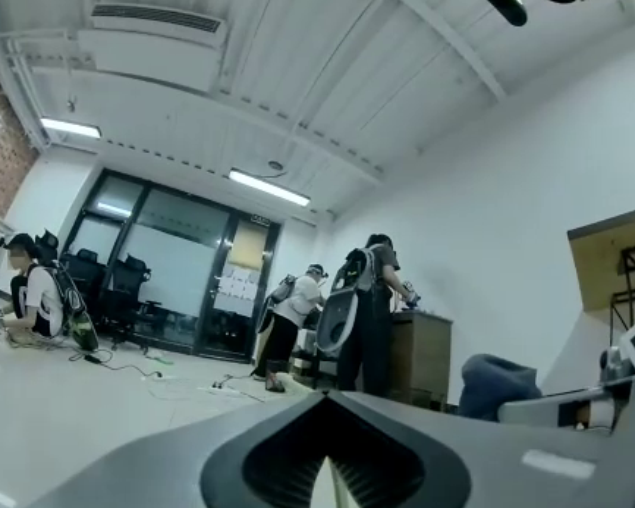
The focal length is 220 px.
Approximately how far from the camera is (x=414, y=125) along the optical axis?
7.572ft

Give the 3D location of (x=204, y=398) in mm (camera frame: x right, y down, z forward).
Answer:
(-681, 841, 1056)

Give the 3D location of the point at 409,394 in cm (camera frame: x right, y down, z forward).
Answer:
(46.7, 68.7, 91.7)

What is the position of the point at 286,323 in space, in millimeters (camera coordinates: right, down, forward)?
(-326, 728, 2225)

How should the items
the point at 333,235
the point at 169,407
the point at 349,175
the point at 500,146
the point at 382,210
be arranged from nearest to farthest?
the point at 169,407, the point at 500,146, the point at 382,210, the point at 349,175, the point at 333,235

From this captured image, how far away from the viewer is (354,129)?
2.568 metres

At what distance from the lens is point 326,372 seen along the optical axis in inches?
102.90

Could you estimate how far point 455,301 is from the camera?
4.986ft

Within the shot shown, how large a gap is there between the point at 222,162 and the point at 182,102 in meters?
1.106

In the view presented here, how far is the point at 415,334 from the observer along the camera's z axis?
49.32 inches

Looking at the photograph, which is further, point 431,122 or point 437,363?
point 431,122

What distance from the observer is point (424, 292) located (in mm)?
1814

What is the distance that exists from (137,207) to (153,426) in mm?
3776

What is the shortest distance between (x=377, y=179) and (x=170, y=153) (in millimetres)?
3199

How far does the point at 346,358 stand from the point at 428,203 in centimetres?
171.8

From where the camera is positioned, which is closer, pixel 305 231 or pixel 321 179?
pixel 321 179

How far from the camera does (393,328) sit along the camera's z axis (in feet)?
4.626

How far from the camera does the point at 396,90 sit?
2.002 meters

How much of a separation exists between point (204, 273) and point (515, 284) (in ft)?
12.461

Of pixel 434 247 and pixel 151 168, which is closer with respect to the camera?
pixel 434 247

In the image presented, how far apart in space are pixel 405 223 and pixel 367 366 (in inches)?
64.31

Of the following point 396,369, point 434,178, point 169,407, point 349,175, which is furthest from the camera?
point 349,175

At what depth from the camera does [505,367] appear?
0.175 m
